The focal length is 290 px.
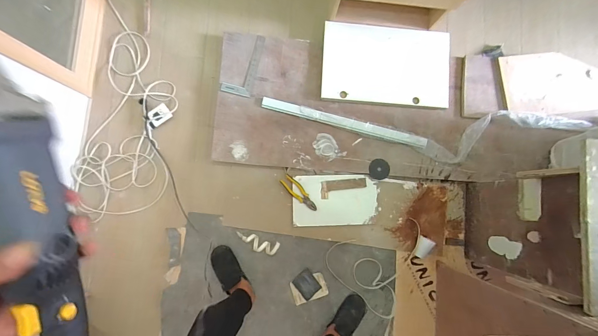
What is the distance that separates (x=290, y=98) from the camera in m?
1.336

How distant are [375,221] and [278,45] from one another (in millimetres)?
940

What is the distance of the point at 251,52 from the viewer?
1.333 m

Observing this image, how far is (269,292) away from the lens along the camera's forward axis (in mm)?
1292

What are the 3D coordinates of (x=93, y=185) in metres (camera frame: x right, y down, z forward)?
(-0.927, 0.079, 1.295)

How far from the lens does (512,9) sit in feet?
4.685

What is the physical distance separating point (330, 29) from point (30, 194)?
1315mm

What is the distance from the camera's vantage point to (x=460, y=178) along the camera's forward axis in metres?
1.400

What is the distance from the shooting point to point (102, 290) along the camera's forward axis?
1.288 metres

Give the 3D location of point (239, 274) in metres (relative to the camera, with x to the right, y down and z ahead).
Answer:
(-0.266, 0.477, 1.277)

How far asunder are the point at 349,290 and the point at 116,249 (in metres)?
1.080

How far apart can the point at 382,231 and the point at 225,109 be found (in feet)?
3.025

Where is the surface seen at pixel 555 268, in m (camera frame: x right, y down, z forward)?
(0.820, 0.322, 0.915)

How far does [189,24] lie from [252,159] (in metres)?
0.753

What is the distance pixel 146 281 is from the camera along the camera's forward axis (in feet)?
4.241

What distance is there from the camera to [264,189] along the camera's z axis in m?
1.327

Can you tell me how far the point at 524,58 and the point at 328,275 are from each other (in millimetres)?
1418

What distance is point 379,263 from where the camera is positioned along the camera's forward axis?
133.5 cm
